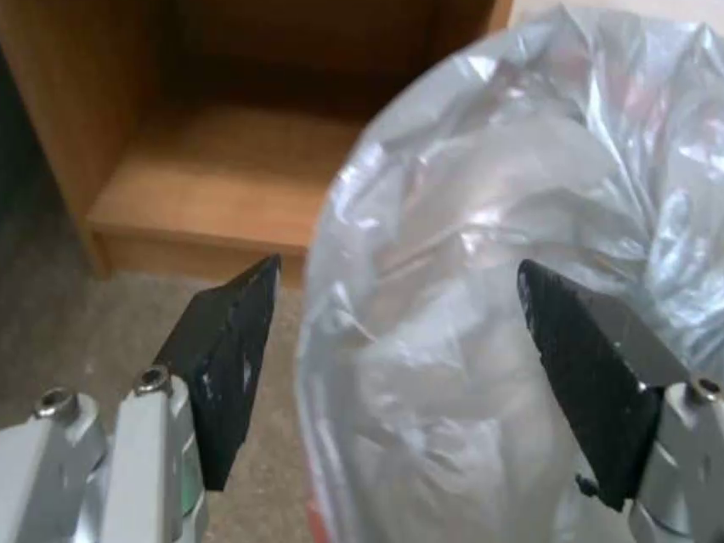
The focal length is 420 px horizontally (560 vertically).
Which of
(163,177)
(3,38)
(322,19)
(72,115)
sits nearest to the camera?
(3,38)

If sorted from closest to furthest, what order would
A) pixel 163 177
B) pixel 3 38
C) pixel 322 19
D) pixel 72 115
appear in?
1. pixel 3 38
2. pixel 72 115
3. pixel 163 177
4. pixel 322 19

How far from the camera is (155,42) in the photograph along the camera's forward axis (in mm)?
548

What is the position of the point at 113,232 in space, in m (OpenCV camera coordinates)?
(-0.268, -0.032, 0.445)

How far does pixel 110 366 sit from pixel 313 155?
288 millimetres

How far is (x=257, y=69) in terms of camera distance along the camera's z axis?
2.040ft

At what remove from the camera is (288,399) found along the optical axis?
1.363 ft

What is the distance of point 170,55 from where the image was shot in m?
0.594

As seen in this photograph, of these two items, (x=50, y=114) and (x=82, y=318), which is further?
(x=82, y=318)

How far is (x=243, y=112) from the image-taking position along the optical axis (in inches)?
22.04

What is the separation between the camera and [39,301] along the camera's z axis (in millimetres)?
456

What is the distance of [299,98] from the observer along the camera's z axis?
591 millimetres

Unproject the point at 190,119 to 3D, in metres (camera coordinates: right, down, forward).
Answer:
(-0.224, -0.149, 0.542)

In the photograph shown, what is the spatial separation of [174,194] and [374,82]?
1.053 feet

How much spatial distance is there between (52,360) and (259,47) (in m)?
0.417

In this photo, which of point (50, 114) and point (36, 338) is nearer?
point (50, 114)

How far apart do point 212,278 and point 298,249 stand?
0.120 metres

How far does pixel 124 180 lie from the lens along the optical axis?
47.1 centimetres

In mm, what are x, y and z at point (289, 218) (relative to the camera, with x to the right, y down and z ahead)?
(-81, -44, 462)

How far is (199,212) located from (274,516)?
25.4 cm

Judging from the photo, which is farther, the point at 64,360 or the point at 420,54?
the point at 420,54

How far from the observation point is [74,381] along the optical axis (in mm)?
413

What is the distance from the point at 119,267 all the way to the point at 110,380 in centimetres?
11.5
